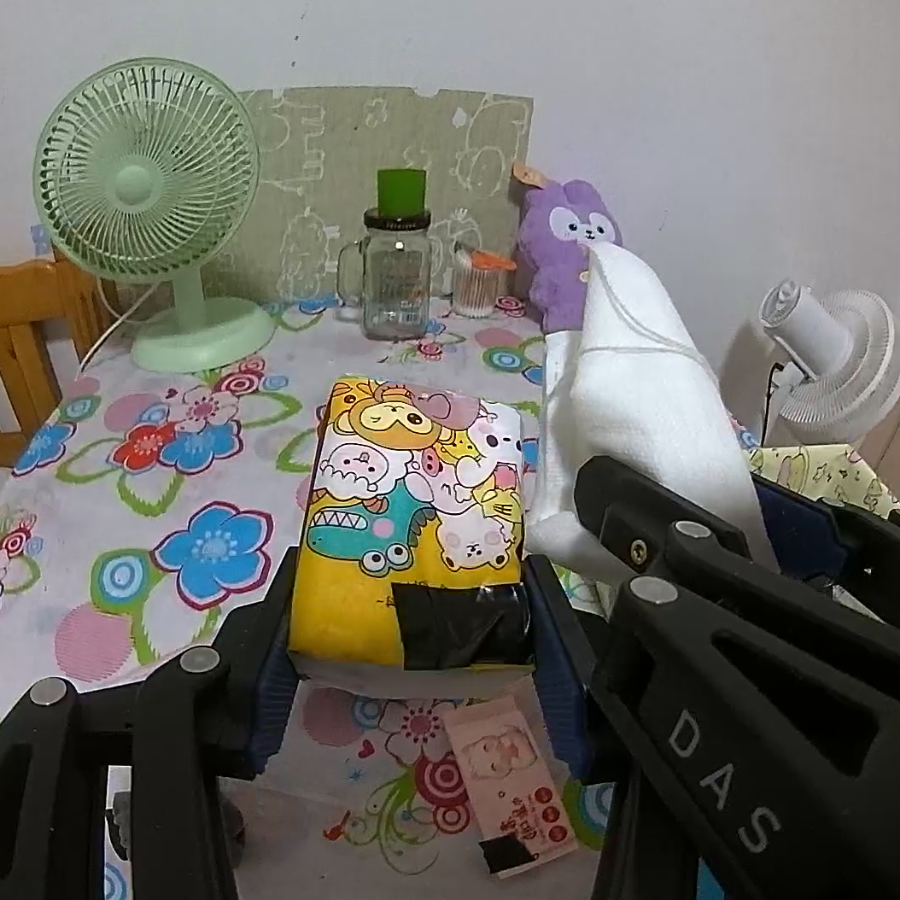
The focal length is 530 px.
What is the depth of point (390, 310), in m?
0.56
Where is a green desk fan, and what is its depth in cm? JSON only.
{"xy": [144, 166], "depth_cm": 35.6}
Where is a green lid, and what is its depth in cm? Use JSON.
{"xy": [400, 189], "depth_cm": 50.4}
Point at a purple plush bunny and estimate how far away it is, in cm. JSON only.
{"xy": [562, 220], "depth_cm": 59.2}
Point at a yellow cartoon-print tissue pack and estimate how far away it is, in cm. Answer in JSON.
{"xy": [410, 547], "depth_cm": 10.6}
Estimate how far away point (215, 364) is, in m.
0.53
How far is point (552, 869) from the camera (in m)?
0.17
